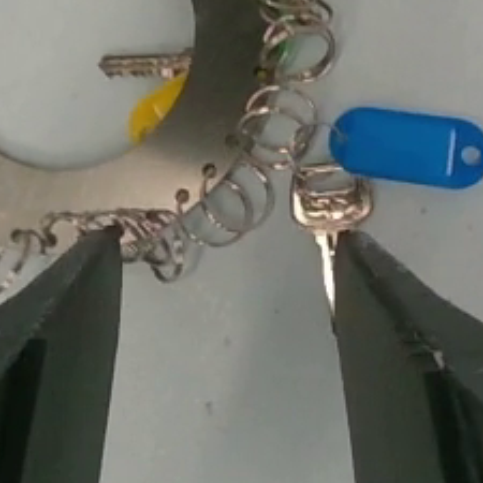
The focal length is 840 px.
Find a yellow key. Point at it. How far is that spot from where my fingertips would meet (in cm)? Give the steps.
Where the fingertips would meet: at (226, 252), depth: about 14.9 cm
Yellow key: at (159, 101), depth: about 27.4 cm
Ahead = object depth - fingertip depth = 27.4 - 14.9 = 12.5 cm
Right of the fingertips: about -2.3 cm
Down from the fingertips: about -3.5 cm
Distance = sqrt(ahead^2 + right^2 + down^2) = sqrt(12.5^2 + (-2.3)^2 + (-3.5)^2) = 13.2 cm
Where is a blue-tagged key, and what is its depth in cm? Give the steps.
Position in the image: (378, 144)
Edges: (406, 180), (414, 114)
Apparent span = sqrt((414 - 406)^2 + (180 - 114)^2) = 66 px
True span: about 2.0 cm
Depth = focal length * true span / apparent span = 840 * 2.0 / 66 = 25.5 cm
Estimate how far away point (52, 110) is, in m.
0.280
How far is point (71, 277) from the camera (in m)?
0.117
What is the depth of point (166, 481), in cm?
25.1
